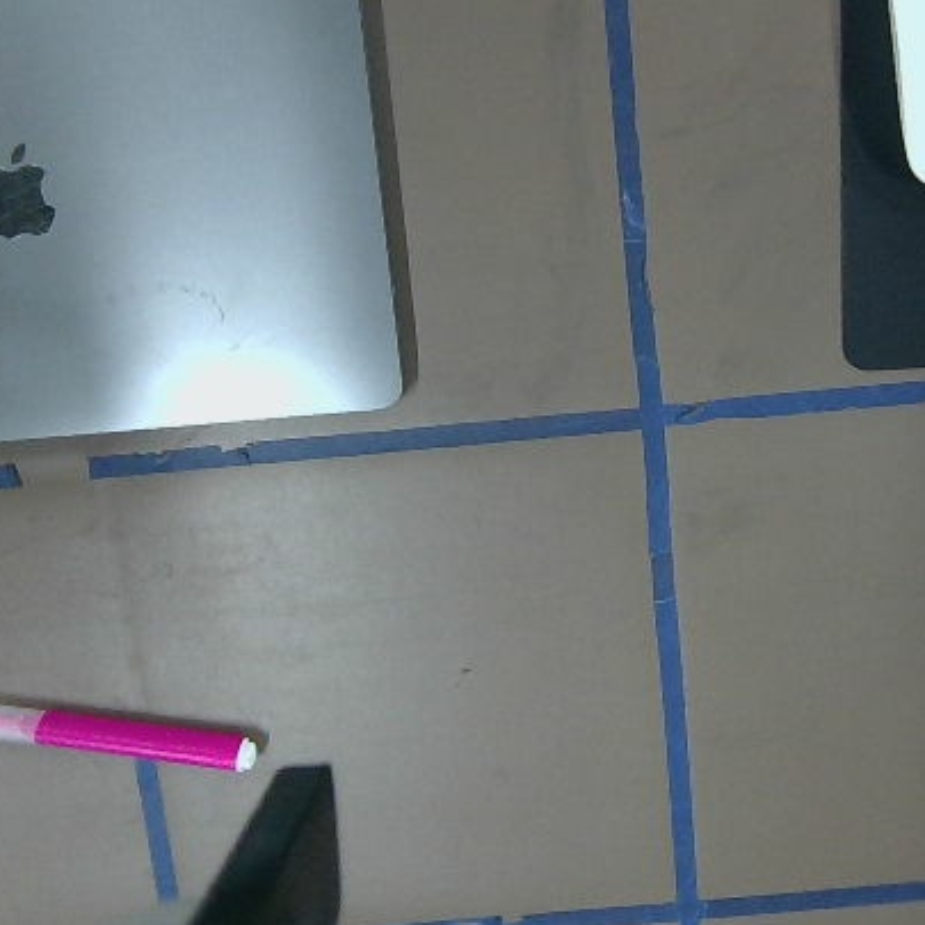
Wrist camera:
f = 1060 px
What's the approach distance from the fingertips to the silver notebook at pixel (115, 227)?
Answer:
about 11.8 inches
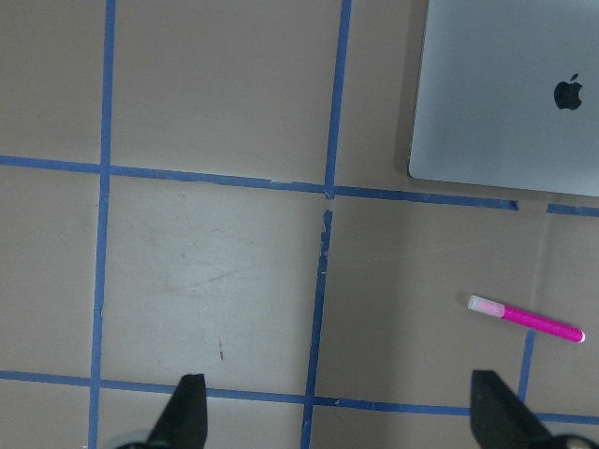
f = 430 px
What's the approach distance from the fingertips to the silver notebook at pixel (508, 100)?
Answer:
about 12.3 inches
